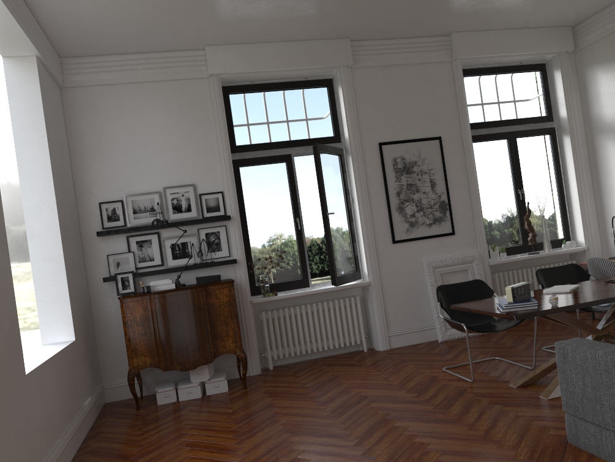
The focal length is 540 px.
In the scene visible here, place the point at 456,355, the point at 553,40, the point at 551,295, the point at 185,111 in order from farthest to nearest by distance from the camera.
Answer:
the point at 553,40
the point at 185,111
the point at 456,355
the point at 551,295

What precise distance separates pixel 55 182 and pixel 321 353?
3821 millimetres

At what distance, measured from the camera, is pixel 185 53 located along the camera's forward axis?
21.5 feet

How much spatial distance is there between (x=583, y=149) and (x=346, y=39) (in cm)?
376

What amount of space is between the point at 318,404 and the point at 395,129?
12.4 feet

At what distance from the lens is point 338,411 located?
4.71 metres

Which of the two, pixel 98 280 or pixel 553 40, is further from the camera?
pixel 553 40

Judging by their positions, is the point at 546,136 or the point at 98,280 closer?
the point at 98,280

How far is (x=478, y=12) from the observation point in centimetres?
669

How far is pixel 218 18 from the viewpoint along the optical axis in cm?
584

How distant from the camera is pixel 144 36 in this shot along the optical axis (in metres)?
6.03

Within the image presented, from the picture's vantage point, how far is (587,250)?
767 centimetres

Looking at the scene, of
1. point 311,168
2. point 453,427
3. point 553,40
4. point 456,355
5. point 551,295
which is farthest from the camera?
point 311,168

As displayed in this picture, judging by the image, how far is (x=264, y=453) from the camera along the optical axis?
3.96 m

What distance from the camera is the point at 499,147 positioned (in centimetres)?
777

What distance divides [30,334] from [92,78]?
16891 mm

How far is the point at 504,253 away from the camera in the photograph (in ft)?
24.7

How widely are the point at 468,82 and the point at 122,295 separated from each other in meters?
5.45

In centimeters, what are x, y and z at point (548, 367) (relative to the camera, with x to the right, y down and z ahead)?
(209, 119, 468)

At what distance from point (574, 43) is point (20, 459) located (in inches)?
321

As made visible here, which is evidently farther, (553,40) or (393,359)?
(553,40)

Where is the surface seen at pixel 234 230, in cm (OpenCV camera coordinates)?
(-89, 0, 659)

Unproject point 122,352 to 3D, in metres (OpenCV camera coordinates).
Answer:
(-2.15, 1.40, 6.26)
